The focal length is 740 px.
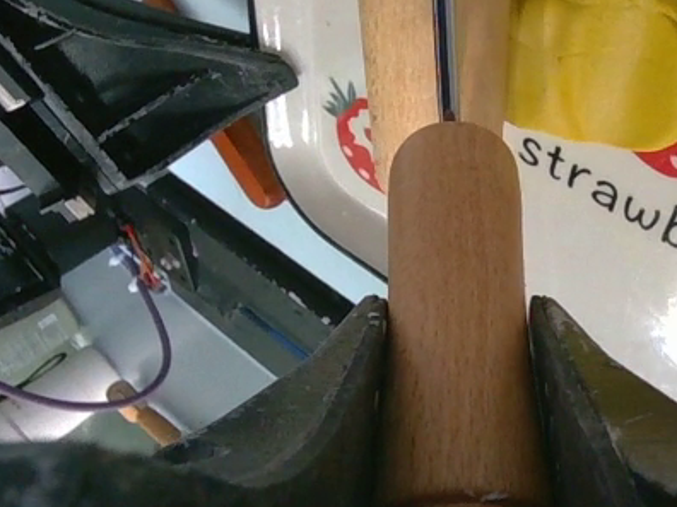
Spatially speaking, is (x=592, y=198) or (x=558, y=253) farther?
(x=558, y=253)

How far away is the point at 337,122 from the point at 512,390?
0.727ft

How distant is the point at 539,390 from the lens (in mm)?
113

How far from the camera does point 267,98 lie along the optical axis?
12.25 inches

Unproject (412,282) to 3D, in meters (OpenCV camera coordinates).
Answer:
(0.013, 0.005, 0.129)

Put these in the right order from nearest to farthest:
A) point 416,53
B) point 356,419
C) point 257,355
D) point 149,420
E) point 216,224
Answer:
point 356,419 < point 416,53 < point 216,224 < point 257,355 < point 149,420

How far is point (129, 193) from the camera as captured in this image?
0.560m

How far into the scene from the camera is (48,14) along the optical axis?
0.877ft

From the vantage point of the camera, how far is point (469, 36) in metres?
0.179

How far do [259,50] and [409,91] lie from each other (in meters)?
0.131

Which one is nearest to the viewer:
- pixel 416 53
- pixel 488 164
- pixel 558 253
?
pixel 488 164

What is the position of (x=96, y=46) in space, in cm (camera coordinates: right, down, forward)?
(-8.5, -7.5, 28.0)

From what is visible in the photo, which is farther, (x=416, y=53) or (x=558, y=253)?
(x=558, y=253)

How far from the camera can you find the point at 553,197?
0.251m

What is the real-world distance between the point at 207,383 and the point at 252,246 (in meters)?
0.283

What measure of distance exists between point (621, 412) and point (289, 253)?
0.363m

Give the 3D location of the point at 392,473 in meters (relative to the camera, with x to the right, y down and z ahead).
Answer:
(0.008, 0.032, 0.108)

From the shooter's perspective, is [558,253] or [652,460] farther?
[558,253]

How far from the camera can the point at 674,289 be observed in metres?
0.233

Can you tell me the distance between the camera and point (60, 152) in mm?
295

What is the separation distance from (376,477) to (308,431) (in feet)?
0.060

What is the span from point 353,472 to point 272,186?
0.304m

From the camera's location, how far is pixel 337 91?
307 millimetres
